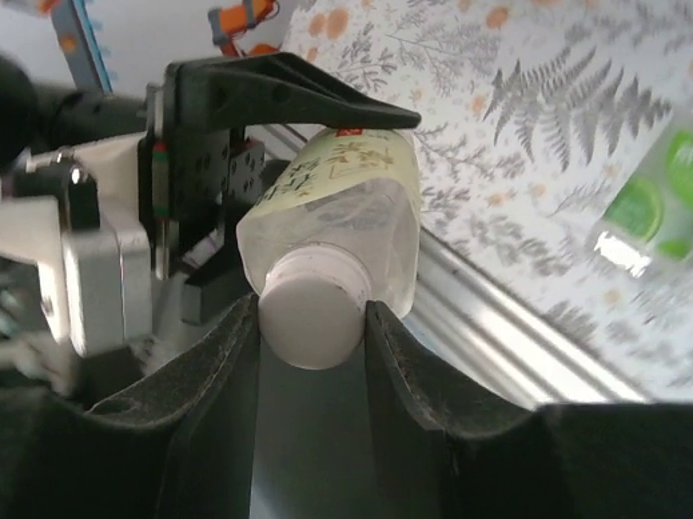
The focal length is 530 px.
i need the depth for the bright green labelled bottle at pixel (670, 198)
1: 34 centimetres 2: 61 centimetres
1
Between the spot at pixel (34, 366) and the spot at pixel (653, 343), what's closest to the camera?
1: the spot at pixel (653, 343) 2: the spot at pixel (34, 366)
1
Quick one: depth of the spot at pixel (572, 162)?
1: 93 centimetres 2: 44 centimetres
2
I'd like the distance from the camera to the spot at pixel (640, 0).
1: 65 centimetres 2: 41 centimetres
2
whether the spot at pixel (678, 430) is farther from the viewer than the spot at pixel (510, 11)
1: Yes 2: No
2
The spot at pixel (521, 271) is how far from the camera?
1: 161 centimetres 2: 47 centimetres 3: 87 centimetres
2
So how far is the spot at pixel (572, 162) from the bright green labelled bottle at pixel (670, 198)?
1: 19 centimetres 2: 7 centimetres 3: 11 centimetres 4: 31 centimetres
3
